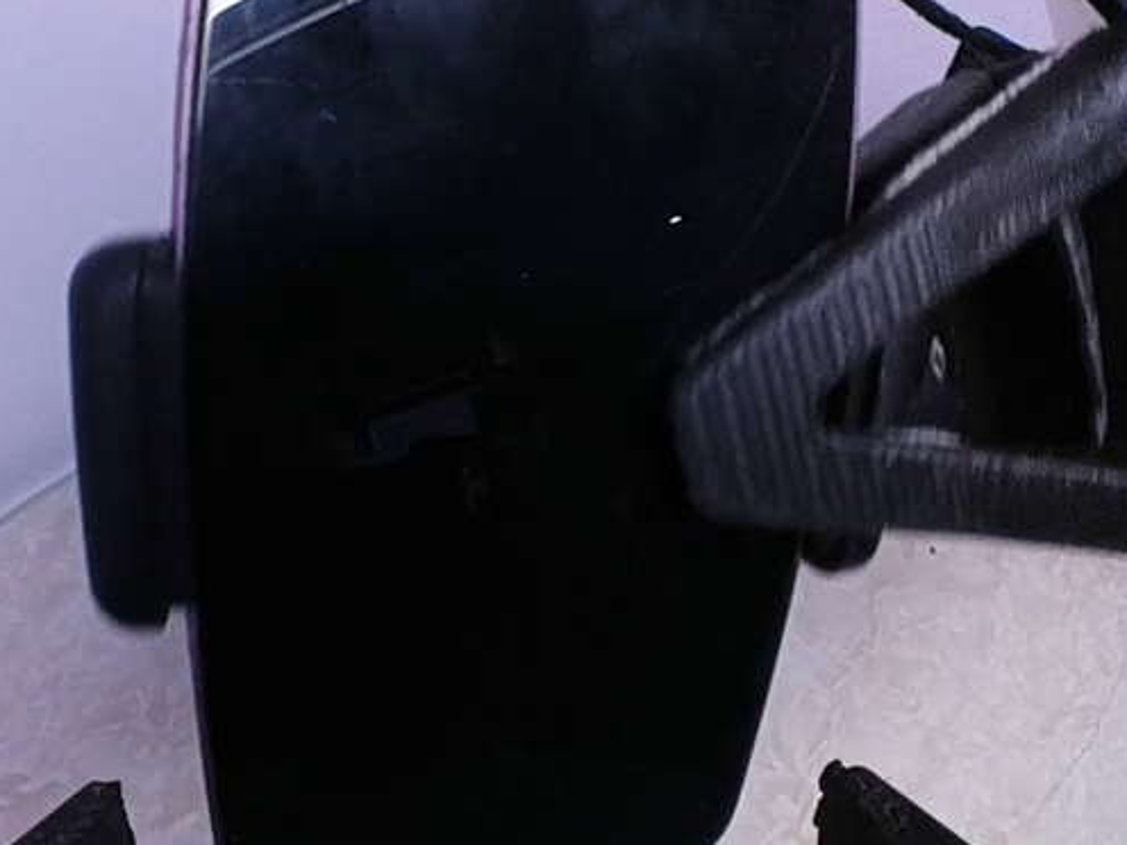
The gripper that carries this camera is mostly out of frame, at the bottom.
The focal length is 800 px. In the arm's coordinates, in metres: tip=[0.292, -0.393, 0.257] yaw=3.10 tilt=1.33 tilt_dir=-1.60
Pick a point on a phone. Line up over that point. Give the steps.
Phone: pixel (487, 385)
Where the gripper would land: (475, 830)
Offset right in the image: about 0.006 m
Offset up in the image: about 0.018 m
Image right, in the arm's axes = (cos(yaw), sin(yaw)) = (cos(3.10), sin(3.10)) = (-0.999, 0.042)
Image up, in the arm's axes = (-sin(yaw), cos(yaw)) = (-0.042, -0.999)
Move = offset right * image right + offset up * image up = 0.006 * (-0.999, 0.042) + 0.018 * (-0.042, -0.999) = (-0.007, -0.018) m
New position = tip + move = (0.292, -0.393) + (-0.007, -0.018) = (0.285, -0.411) m
Distance to move = sqrt((-0.007)^2 + (-0.018)^2) = 0.019 m
Lined up before moving (within 0.02 m)? 0.019 < 0.02, so yes
